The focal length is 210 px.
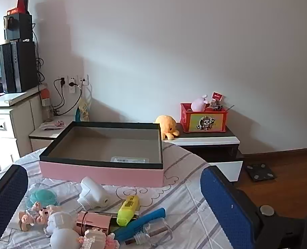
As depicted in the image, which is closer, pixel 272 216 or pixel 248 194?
pixel 272 216

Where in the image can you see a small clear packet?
(128, 159)

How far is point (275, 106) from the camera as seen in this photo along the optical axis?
1.68 m

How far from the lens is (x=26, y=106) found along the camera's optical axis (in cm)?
120.5

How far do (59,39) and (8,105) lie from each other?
0.69m

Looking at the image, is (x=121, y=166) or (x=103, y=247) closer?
(x=103, y=247)

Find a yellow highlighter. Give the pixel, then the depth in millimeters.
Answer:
(128, 209), 321 millimeters

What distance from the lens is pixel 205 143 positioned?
1332 millimetres

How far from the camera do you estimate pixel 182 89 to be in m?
1.58

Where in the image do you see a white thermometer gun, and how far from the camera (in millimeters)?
(91, 194), 348 millimeters

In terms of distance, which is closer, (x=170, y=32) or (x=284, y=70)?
(x=170, y=32)

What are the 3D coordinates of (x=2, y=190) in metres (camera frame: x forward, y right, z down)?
(0.070, -0.065, 0.032)

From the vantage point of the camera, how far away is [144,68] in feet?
4.96

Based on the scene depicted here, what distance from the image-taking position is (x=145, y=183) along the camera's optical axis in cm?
42.9

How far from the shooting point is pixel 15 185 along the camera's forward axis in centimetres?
8.2

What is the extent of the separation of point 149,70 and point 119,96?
307mm

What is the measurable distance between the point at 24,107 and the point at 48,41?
1.927 ft

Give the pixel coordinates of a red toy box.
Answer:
[204, 120]

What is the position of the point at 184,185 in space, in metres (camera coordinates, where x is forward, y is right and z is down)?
(0.436, 0.071, 0.132)

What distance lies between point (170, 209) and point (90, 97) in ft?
4.44

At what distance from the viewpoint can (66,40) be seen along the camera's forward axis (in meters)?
1.40
